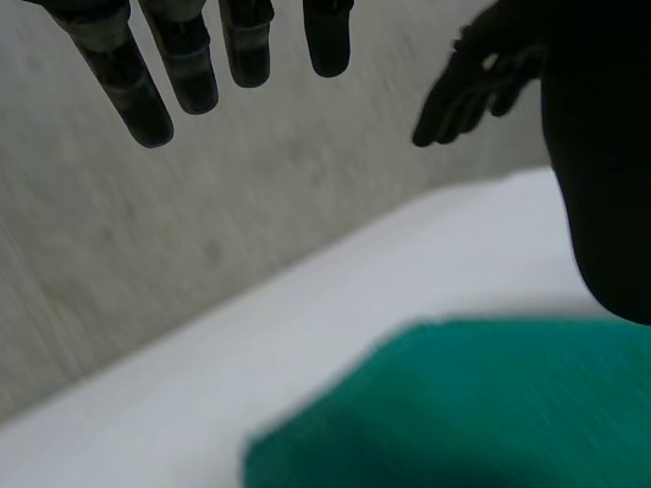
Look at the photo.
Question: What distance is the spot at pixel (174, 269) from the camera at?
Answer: 25.0 in.

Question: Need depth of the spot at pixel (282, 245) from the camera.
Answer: 28.6 in.

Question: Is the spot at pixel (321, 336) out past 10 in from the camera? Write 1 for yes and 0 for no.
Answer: 1

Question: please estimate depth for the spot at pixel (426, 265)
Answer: 19.5 in.

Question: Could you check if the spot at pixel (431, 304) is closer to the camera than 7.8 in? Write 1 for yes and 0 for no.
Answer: 0

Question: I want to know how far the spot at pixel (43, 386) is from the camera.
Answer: 21.6 in.

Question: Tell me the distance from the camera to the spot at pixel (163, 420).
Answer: 15.1 in.

